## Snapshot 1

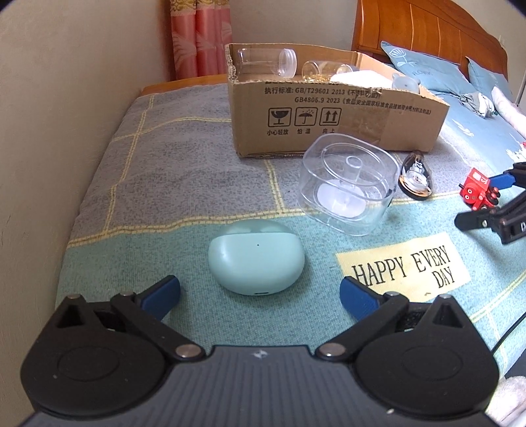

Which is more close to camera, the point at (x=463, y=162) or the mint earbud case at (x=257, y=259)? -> mint earbud case at (x=257, y=259)
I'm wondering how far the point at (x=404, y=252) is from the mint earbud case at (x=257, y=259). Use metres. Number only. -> 0.119
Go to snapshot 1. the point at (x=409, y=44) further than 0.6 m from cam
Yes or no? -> yes
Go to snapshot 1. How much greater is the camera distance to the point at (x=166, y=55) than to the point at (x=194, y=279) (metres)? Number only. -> 0.418
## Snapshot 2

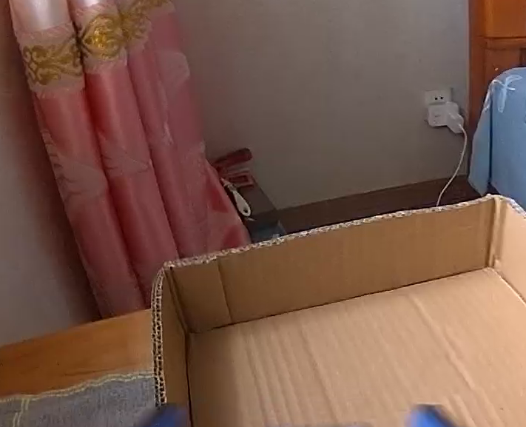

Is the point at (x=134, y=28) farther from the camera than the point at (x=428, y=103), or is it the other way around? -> point at (x=428, y=103)
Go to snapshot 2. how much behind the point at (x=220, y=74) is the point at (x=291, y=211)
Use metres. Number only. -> 0.204
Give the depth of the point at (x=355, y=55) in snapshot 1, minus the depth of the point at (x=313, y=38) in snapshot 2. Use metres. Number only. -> -0.962
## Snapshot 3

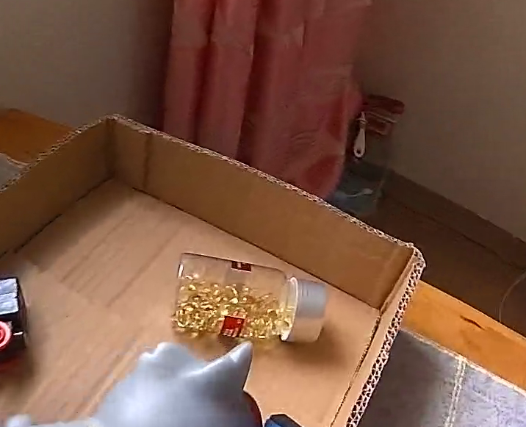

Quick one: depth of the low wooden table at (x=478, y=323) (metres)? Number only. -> 0.429
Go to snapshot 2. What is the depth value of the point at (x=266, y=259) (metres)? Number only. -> 0.373
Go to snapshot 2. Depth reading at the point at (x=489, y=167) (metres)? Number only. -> 1.288
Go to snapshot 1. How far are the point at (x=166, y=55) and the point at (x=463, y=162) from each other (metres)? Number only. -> 0.777
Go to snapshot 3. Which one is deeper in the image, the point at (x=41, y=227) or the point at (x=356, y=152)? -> point at (x=356, y=152)
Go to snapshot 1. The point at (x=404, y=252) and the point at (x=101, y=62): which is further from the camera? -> point at (x=101, y=62)
